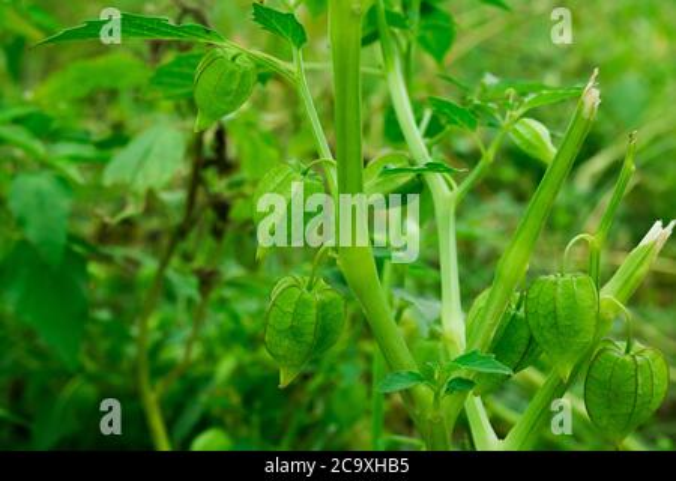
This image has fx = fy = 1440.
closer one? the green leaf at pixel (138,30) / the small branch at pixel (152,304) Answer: green leaf
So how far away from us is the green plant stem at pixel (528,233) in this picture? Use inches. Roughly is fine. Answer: 16
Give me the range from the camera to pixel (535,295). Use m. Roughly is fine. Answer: 0.38
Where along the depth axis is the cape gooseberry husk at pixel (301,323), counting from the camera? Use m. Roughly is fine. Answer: 0.38
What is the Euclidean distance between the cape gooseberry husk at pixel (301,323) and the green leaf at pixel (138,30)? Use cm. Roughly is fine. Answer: 9
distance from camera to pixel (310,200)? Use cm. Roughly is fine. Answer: 38
